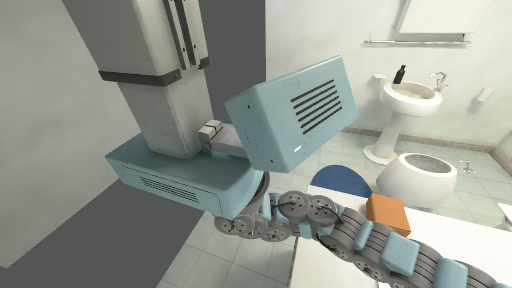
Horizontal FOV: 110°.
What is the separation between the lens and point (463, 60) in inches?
82.95

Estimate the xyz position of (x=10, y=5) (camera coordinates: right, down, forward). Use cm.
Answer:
(-187.7, -105.9, 139.1)

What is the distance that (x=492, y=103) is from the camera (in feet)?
7.35

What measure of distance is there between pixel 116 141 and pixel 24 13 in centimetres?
133.2

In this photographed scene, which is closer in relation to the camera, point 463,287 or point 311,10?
point 463,287

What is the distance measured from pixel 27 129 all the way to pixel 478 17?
4.27m

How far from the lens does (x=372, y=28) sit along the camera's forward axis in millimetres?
2215

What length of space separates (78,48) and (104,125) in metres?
0.81

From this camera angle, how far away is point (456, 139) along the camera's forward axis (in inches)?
102.46

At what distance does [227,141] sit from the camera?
13.61 inches

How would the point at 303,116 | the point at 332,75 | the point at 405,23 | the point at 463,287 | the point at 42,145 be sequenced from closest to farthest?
the point at 303,116 < the point at 332,75 < the point at 463,287 < the point at 42,145 < the point at 405,23

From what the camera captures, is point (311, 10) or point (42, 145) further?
point (311, 10)

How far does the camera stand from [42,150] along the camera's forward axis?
1695 millimetres

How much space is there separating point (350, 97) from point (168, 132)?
0.32 m

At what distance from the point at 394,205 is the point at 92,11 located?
120.2cm

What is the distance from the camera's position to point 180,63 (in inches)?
11.09

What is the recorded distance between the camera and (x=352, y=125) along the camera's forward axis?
118.14 inches

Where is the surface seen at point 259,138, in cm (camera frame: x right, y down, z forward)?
(0.4, -0.6, 20.6)

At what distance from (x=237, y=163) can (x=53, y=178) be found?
2467mm

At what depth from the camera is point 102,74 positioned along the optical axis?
28.9 cm

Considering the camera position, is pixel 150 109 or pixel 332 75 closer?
pixel 332 75

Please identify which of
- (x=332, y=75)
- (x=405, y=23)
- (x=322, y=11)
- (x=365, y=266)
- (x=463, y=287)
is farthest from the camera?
(x=322, y=11)

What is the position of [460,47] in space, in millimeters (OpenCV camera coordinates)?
(2310, -1090, 2054)
